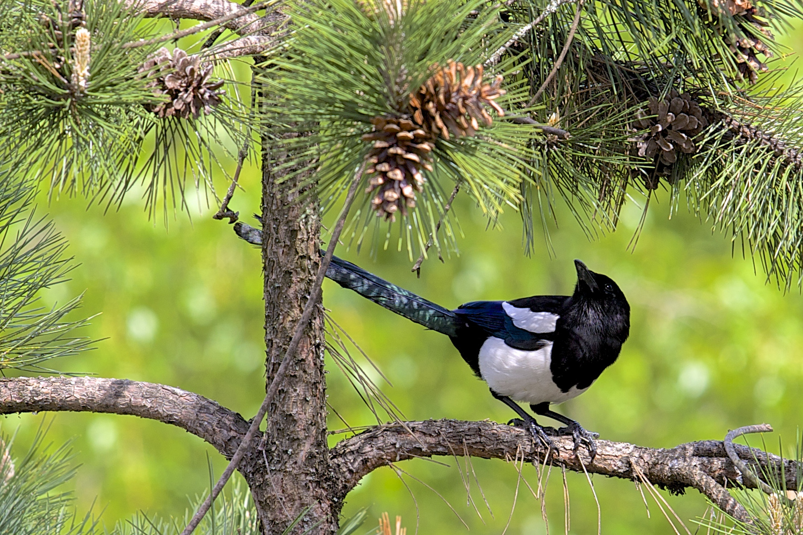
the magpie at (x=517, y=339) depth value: 121 centimetres
